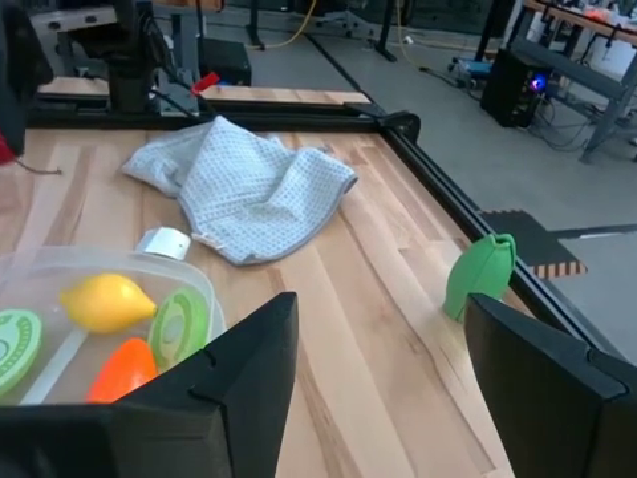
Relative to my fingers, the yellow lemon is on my left.
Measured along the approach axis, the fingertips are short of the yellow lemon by 17 centimetres.
